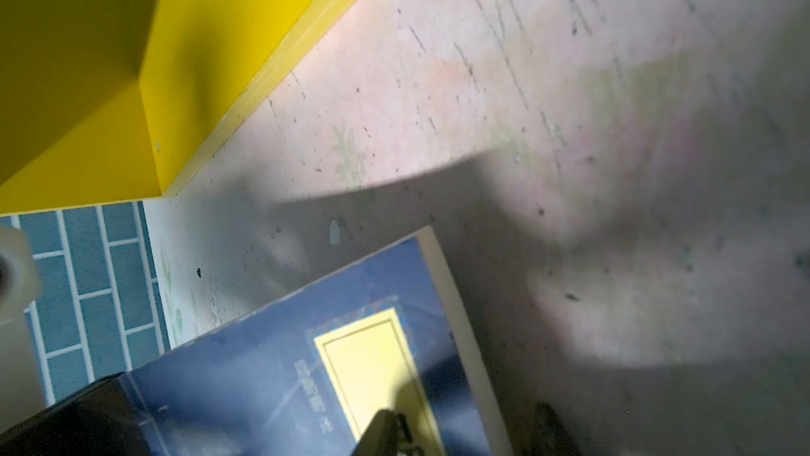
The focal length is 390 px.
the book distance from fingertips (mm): 67
